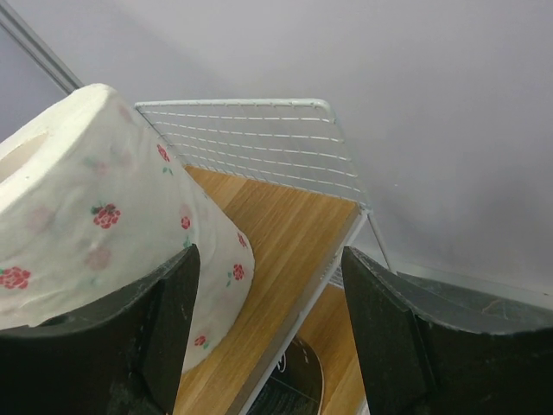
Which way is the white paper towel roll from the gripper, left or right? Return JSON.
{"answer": "left"}
